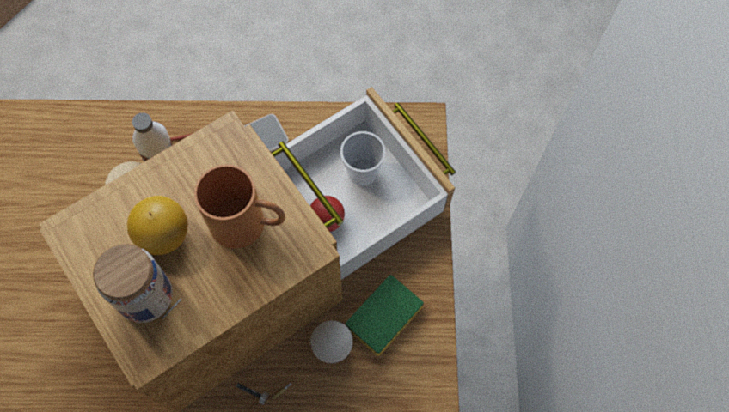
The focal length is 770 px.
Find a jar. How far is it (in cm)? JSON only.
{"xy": [132, 282], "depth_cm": 93.6}
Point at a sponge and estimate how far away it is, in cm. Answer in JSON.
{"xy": [384, 315], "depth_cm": 125.2}
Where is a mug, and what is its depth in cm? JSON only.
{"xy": [230, 199], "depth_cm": 109.9}
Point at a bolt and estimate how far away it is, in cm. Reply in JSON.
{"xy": [254, 393], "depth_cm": 121.3}
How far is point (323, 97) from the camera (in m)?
2.213
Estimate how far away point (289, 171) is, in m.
1.356
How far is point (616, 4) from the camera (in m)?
2.351
